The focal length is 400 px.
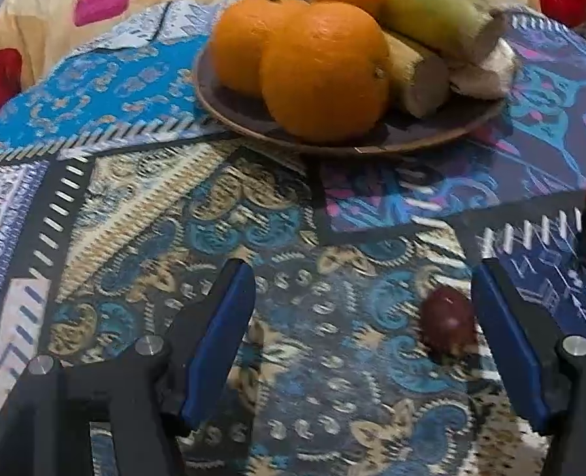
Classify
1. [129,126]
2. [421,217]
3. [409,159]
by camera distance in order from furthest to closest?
1. [129,126]
2. [409,159]
3. [421,217]

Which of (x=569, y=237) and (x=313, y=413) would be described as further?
(x=569, y=237)

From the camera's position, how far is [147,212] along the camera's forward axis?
183 mm

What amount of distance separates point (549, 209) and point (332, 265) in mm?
104

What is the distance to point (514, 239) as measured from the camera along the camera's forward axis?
15.2cm

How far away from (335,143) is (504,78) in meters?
0.094

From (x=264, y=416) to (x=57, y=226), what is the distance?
0.138m

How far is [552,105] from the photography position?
0.205m

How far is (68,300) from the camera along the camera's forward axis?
0.156m

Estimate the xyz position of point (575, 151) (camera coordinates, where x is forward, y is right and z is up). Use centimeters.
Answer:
(18.0, 15.6, 4.3)

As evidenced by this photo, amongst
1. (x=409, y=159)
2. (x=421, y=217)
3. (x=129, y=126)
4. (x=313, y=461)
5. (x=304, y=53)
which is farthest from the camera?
(x=129, y=126)

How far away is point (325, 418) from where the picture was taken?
0.396ft

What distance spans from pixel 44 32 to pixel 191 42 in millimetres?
394

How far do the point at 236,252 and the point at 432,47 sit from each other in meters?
0.135

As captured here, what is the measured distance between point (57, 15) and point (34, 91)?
315mm

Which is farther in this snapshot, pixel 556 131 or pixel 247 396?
pixel 556 131

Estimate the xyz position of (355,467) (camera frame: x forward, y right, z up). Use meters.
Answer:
(0.109, 0.015, -0.072)

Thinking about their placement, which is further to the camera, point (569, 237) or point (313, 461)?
point (569, 237)

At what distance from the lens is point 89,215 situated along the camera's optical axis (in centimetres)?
18.5

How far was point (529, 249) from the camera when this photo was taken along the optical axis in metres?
0.148

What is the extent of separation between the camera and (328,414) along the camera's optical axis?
0.122 metres

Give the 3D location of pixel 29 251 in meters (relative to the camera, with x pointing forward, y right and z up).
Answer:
(0.173, -0.135, -0.014)

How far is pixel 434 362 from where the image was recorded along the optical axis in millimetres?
127
